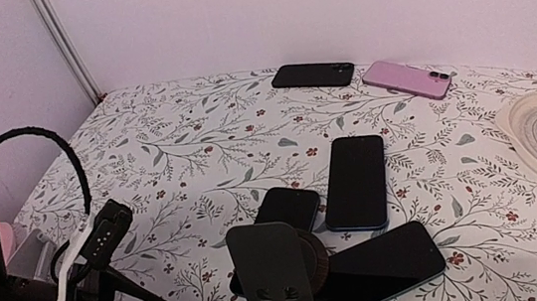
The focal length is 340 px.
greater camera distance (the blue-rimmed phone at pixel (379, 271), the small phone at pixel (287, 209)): The small phone
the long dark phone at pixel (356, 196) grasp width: 6.9 centimetres
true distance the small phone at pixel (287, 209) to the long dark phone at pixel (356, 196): 8.3 centimetres
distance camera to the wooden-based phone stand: 30.1 centimetres
